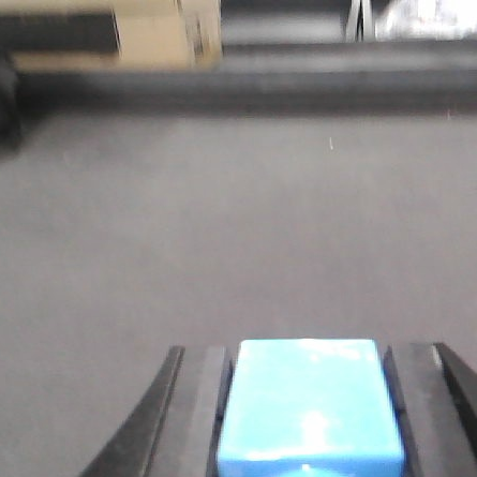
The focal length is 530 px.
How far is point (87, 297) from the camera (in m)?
0.544
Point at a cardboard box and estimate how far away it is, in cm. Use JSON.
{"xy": [46, 34], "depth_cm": 87.1}
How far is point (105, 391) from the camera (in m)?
0.447
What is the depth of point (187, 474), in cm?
7.8
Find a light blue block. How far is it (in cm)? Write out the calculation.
Pixel: (311, 444)
Edge pixels: (223, 427), (397, 427)
Size in the image = 397 - 223 = 174 px
Actual size: about 2.9 cm
Distance = focal length * actual size / size in the image = 530 * 2.9 / 174 = 8.8 cm
